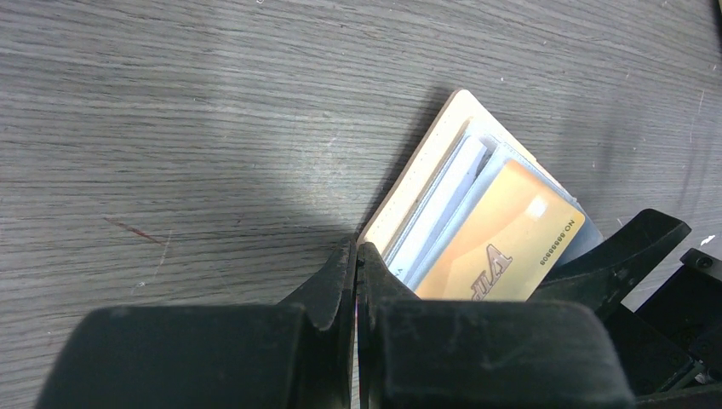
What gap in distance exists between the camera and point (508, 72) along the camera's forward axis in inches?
6.75

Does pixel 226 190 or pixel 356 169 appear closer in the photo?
pixel 226 190

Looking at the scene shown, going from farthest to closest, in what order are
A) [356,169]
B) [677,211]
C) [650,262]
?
[677,211] > [650,262] > [356,169]

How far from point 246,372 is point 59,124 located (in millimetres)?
105

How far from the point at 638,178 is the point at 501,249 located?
0.165 m

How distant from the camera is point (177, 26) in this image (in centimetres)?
10.5

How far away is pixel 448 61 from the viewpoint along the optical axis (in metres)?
0.154

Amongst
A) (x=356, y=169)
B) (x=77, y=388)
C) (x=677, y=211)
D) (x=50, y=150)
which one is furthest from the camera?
(x=677, y=211)

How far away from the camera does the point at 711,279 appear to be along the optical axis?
0.582ft

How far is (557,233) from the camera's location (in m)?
0.167

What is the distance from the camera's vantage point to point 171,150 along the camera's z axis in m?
0.112

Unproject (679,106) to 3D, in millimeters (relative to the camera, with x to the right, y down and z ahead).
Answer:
(224, -71, 256)

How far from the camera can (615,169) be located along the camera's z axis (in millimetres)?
235

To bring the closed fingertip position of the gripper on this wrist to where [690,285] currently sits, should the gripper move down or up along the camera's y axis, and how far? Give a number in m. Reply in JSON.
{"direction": "down", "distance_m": 0.022}

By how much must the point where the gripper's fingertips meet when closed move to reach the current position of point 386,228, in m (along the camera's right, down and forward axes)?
(0.013, -0.009, 0.003)

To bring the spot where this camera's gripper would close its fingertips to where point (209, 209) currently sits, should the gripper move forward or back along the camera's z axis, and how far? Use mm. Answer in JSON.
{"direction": "back", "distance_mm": 28}

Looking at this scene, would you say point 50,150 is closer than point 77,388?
No

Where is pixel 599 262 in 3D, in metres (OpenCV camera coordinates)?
(0.119, 0.028, 0.182)

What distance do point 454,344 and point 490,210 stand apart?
0.436ft

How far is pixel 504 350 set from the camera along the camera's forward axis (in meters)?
0.032

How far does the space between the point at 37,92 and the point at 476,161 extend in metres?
0.146

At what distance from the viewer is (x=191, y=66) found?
109mm

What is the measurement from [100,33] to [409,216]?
118 mm

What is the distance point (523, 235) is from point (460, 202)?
0.113 feet

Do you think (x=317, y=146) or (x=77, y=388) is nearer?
(x=77, y=388)

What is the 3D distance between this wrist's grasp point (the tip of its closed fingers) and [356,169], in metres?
0.033

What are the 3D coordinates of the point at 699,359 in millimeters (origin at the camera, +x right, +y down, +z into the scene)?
(149, 67, 161)
